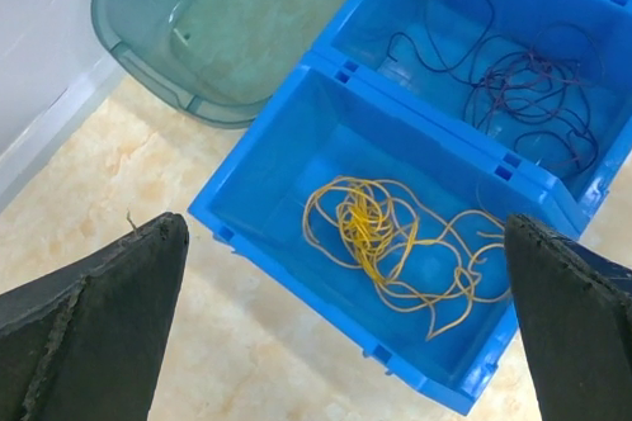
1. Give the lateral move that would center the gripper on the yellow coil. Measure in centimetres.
3.1 centimetres to the right.
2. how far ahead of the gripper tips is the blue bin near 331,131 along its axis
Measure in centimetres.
26.1 centimetres.
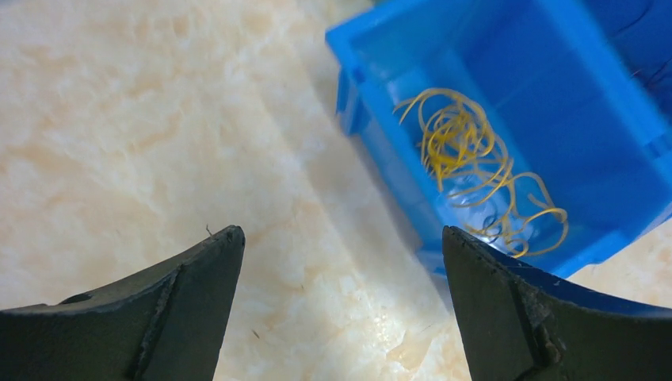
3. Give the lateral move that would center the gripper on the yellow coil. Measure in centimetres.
9.8 centimetres to the right.
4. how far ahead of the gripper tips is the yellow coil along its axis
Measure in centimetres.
12.9 centimetres.
